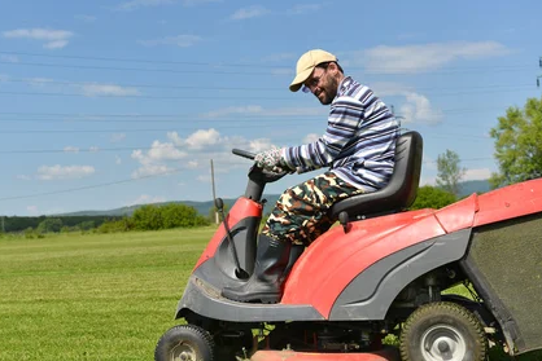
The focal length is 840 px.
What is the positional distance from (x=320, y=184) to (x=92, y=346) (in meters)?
4.74

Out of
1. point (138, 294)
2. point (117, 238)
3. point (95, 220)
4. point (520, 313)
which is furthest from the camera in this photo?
point (95, 220)

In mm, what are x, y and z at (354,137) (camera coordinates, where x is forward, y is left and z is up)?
(5856, -582, 299)

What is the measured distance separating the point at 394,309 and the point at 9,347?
5.69 m

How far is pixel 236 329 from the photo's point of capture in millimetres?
6279

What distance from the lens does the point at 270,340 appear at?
20.5ft

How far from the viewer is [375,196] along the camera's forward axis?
5.75 meters

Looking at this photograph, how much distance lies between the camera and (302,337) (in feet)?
20.7

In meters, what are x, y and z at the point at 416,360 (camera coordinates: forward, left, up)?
(5.59, -0.96, -1.18)

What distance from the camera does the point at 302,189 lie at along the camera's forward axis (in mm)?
5899

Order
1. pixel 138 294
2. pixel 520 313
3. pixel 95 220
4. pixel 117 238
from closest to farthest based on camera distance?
pixel 520 313 < pixel 138 294 < pixel 117 238 < pixel 95 220

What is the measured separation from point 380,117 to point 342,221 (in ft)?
2.56

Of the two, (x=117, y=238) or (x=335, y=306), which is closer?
(x=335, y=306)

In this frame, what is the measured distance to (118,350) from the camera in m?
9.07

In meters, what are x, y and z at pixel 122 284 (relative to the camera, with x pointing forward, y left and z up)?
(17.33, 3.08, -2.15)

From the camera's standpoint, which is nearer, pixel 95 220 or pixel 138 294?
pixel 138 294

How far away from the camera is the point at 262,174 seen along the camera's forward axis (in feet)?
20.7

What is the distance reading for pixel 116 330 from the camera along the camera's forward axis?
10639 millimetres

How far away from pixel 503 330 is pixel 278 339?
65.4 inches

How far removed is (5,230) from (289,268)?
7343 centimetres

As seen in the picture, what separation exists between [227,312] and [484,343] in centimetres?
175

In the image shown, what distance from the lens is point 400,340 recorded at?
5634mm
